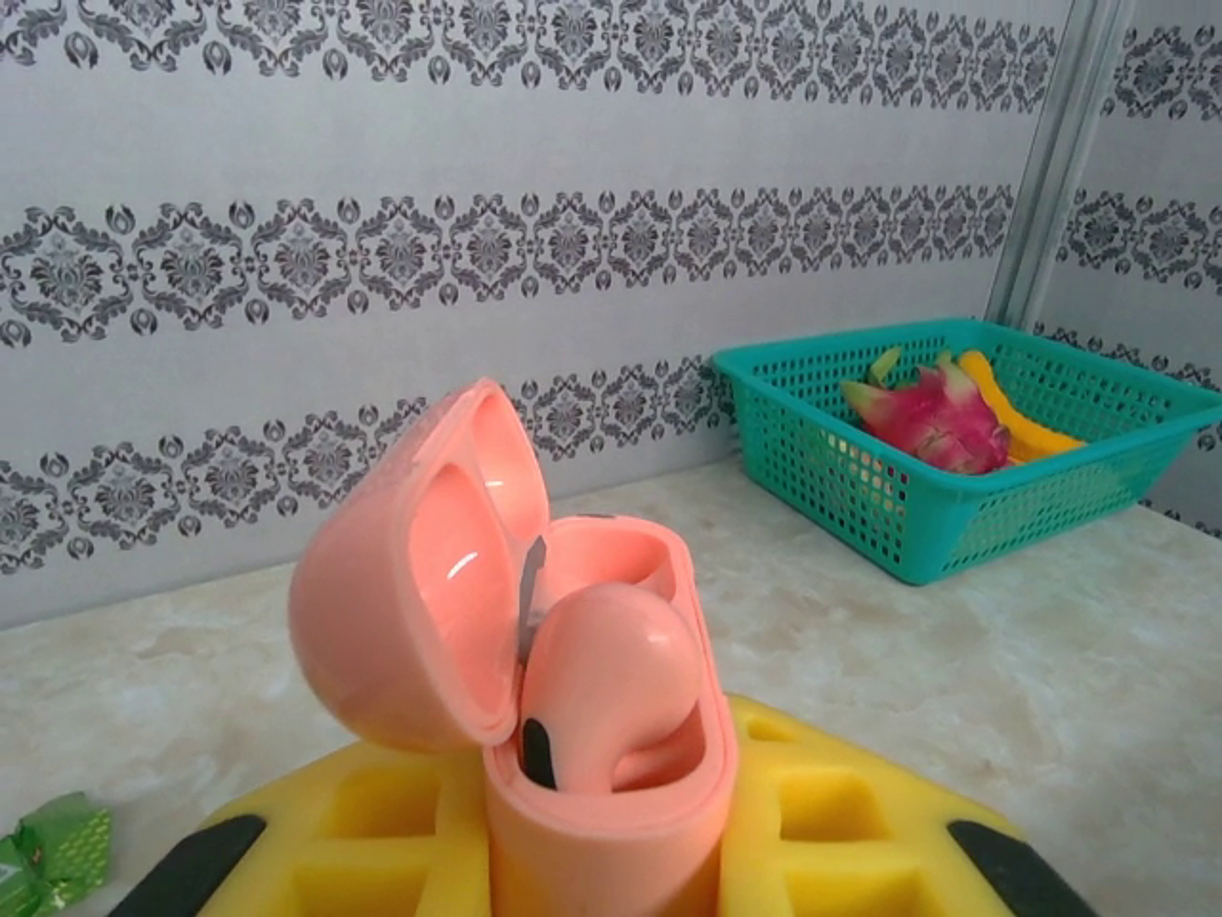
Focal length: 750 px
In this photo, with respect to the salmon-pink charging case @ (422, 587), does the pink earbud @ (613, 667) appear left or right?
(A) left
(B) right
Answer: (B) right
Is the width of the pink earbud @ (613, 667) small enough for fingers that open to 4cm?
(A) No
(B) Yes
Answer: (B) Yes
